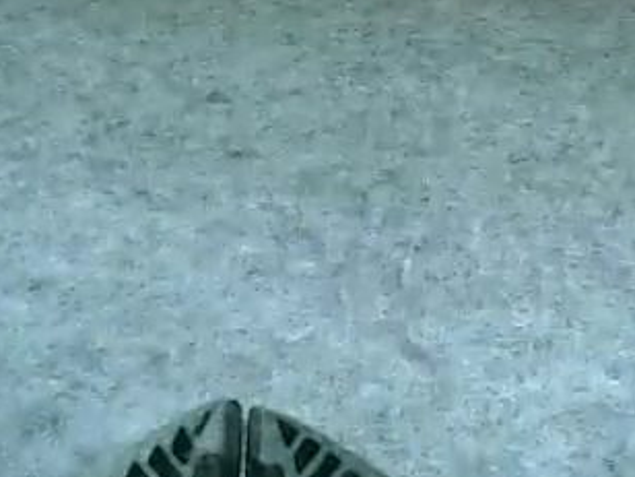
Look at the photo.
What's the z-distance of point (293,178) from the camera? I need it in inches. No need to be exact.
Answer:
11 in
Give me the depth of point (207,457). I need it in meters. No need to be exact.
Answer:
0.12 m
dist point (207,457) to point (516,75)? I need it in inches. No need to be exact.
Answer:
9 in
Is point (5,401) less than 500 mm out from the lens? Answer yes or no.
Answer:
Yes
